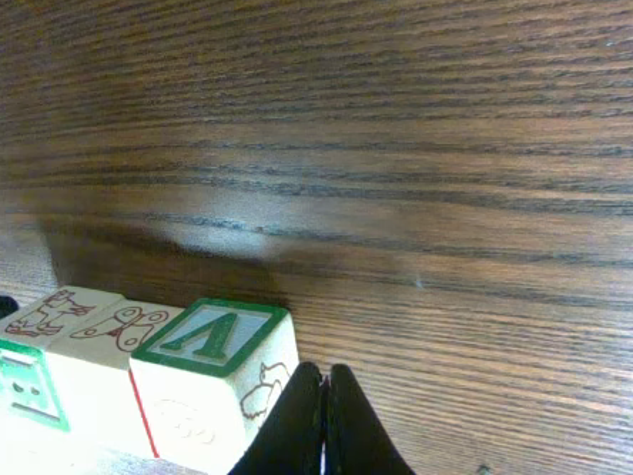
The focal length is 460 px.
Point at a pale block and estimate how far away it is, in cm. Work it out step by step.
Position in the image: (89, 354)
Edges: (94, 441), (119, 302)
Size in the image = sqrt((119 - 94)**2 + (441 - 302)**2) = 141 px
Physical size ~ 3.8 cm
Distance from the camera = focal length * physical size / size in the image = 460 * 3.8 / 141 = 12.4 cm
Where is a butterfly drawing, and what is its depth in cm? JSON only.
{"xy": [130, 324], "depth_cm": 12.7}
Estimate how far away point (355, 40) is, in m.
0.092
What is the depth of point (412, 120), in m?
0.092
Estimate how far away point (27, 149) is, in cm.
14.3
